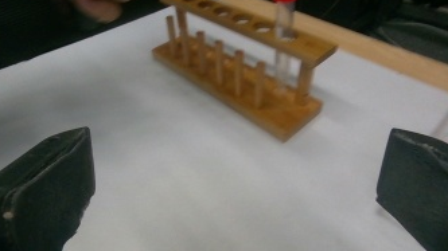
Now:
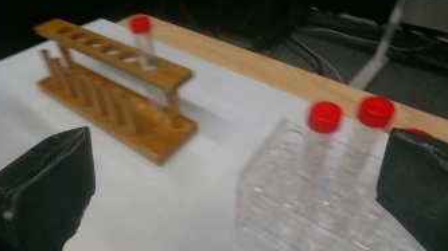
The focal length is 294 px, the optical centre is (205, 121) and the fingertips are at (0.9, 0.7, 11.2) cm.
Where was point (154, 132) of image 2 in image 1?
[278, 107]
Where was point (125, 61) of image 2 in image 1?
[258, 31]
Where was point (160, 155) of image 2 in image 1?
[286, 131]
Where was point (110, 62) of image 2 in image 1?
[244, 31]
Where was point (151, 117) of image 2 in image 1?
[274, 92]
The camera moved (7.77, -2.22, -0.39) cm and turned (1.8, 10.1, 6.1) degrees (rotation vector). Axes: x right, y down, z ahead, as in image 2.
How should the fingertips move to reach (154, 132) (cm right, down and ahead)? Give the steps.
In image 1: (278, 107)
Lens distortion: small
Without the rotation = (278, 107) rotated by (-1.8, -10.1, -6.1) degrees = (223, 112)
Parallax in x = 223 - 154 = 69 px
Pixels from centre = 223 - 205 = 18 px
Depth = (focal length * move right - pixels from centre * move ahead) / parallax = (294 * 7.77 - 18 * (-0.39)) / 69 = (2284.38 - (-7.02)) / 69 = 2291.4 / 69 = 33.2 cm
Right of the camera = (x - centre x) * depth / focal length = (154 - 205) * 33.2 / 294 = -5.8 cm
Down from the camera = (y - centre y) * depth / focal length = (132 - 121) * 33.2 / 294 = 1.2 cm
Offset = (right, down, depth) - fingertips = (-5.8, 1.2, 33.2) - (0.9, 0.7, 11.2) = (-6.7, 0.5, 22.0) cm
Between the fingers? no
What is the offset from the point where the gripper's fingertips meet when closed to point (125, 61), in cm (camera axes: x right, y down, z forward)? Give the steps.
In image 1: (258, 31)
Lens distortion: small
Without the rotation = (258, 31) rotated by (-1.8, -10.1, -6.1) degrees = (196, 40)
Parallax in x = 196 - 125 = 71 px
Pixels from centre = 196 - 205 = -9 px
Depth = (focal length * move right - pixels from centre * move ahead) / parallax = (294 * 7.77 - (-9) * (-0.39)) / 71 = (2284.38 - 3.51) / 71 = 2280.87 / 71 = 32.1 cm
Right of the camera ~ -8.7 cm
Down from the camera ~ -6.7 cm
Offset = (right, down, depth) - fingertips = (-8.7, -6.7, 32.1) - (0.9, 0.7, 11.2) = (-9.6, -7.4, 20.9) cm
Between the fingers? no
